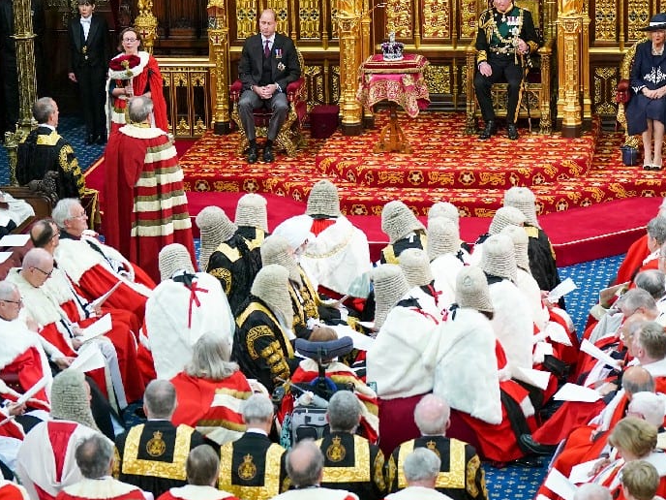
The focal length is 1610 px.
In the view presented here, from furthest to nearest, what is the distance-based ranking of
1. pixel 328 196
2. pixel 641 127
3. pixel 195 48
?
pixel 195 48 → pixel 641 127 → pixel 328 196

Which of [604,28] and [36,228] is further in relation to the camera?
[604,28]

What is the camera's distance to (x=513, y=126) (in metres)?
15.7

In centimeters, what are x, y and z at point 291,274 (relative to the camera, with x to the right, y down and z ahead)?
(-26, 15, 1016)

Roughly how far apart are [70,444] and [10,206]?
452 cm

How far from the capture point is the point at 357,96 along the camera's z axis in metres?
16.2

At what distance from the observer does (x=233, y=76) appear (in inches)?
668

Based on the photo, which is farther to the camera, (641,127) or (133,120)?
(641,127)

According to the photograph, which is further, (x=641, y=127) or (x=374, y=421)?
(x=641, y=127)

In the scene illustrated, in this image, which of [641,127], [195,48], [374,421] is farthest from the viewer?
[195,48]

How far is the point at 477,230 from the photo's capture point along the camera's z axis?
1390cm

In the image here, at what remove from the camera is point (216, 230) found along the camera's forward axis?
1066 cm

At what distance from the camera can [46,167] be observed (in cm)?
1252

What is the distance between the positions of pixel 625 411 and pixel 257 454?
6.15 feet

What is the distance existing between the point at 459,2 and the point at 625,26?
1.78 metres

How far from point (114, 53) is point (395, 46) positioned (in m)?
3.94

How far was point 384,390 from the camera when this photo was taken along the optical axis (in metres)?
9.19

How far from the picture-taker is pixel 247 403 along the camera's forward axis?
7.42 m

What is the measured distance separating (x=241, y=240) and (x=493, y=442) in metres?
2.23

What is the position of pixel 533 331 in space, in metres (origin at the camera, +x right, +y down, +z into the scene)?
(1.26, 0.52, 10.12)

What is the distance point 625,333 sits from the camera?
8.68 metres

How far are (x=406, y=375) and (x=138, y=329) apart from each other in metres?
2.48

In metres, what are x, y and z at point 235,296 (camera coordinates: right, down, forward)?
(-0.62, 0.30, 10.45)
